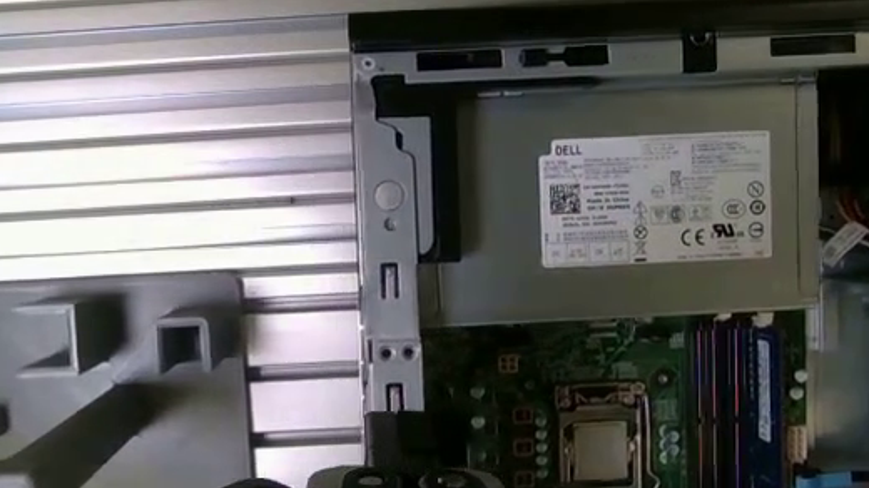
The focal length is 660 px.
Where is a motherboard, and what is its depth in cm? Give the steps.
Position in the image: (669, 413)
Edge pixels: (463, 447), (803, 432)
Span in the image = √((803 - 463)² + (447 - 432)²) = 340 px
Actual span ≈ 18.5 cm
Depth = focal length × actual span / span in the image = 660 × 18.5 / 340 = 35.9 cm
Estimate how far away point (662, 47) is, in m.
0.208
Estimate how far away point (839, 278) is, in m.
0.361
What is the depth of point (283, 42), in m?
0.369
